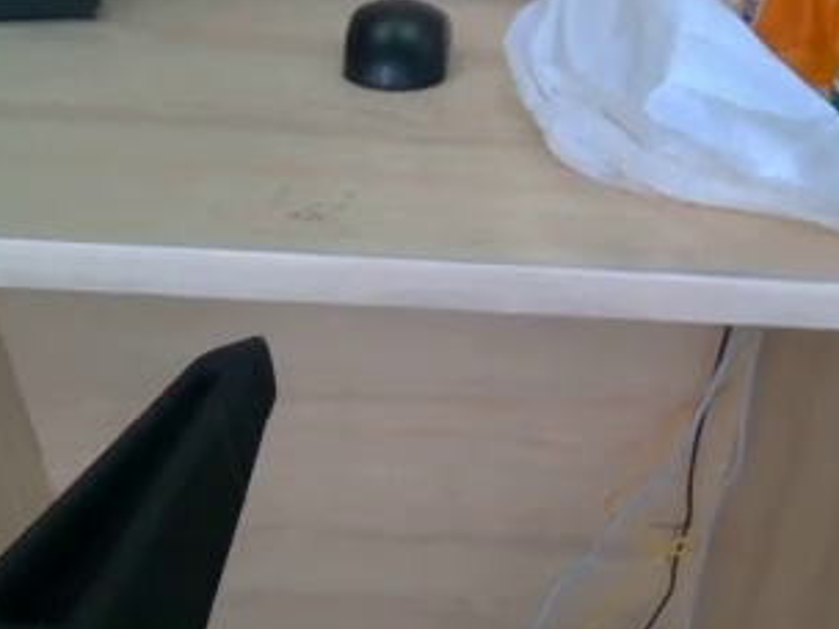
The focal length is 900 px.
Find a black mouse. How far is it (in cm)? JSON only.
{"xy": [398, 37], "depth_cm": 43.5}
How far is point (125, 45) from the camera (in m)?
0.465
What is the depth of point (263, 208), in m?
0.328
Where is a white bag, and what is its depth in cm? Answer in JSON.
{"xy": [680, 114], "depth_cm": 27.6}
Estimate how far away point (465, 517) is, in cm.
103.0
